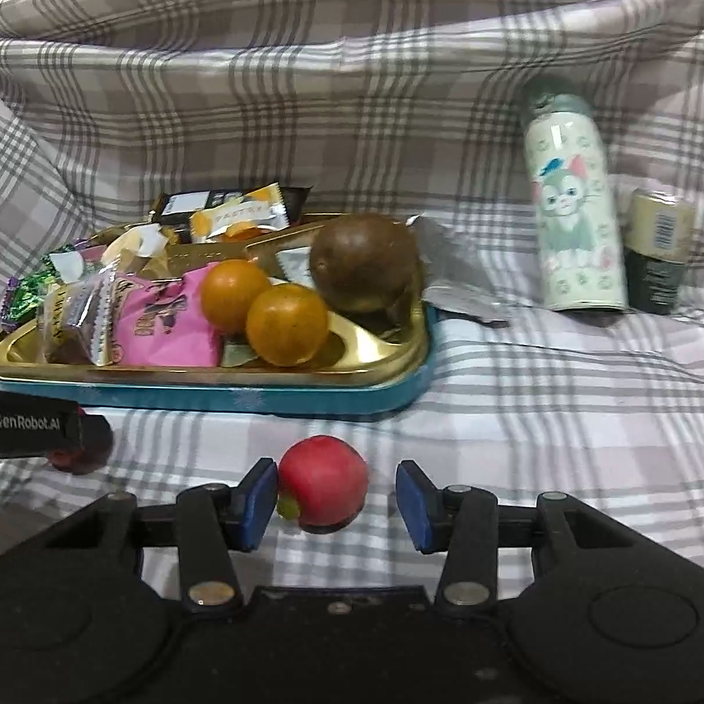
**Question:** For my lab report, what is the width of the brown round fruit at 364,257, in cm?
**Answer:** 6.2

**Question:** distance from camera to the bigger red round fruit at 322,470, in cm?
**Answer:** 13.0

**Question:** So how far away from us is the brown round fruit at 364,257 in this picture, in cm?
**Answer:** 23.0

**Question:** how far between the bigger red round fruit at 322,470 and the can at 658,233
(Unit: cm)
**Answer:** 29.9

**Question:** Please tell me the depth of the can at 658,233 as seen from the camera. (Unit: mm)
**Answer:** 251

